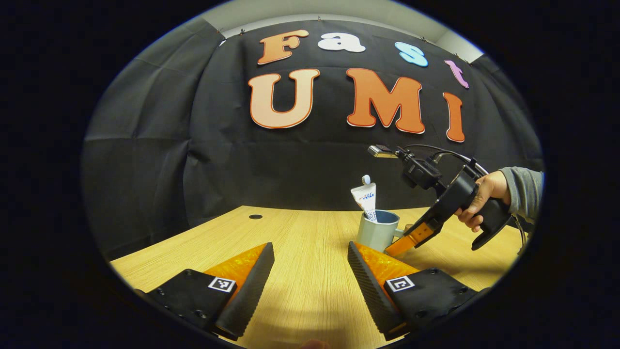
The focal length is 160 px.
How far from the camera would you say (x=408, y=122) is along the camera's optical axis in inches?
22.22

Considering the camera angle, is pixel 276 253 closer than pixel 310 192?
Yes

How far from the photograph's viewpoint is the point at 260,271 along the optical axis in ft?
0.316

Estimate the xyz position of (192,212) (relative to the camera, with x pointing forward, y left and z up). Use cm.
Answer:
(53.9, 54.1, -17.2)

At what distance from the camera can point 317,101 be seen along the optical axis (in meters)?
0.581

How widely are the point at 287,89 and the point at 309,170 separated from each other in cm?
43.0

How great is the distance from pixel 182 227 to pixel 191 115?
1.885ft

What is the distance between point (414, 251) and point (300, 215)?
0.474m

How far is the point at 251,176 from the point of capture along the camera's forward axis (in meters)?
0.683

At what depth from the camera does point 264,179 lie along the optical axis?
682 millimetres

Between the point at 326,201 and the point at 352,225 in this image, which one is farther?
the point at 326,201

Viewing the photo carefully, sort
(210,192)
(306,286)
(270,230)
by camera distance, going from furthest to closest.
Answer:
(210,192) > (270,230) > (306,286)

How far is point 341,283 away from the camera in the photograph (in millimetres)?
232

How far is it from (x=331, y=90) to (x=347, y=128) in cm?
21.0

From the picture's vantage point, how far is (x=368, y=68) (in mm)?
518

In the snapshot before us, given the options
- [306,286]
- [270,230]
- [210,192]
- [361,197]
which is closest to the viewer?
[306,286]

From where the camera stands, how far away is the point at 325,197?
0.683 metres

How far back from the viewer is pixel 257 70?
1.850 feet

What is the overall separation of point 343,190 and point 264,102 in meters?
0.577

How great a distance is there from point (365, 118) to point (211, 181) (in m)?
0.748

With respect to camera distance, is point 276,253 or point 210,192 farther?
point 210,192

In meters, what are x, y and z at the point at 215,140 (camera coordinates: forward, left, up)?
(0.581, 0.425, 0.193)

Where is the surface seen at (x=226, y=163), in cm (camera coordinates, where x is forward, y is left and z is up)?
(64.4, 39.1, 8.0)
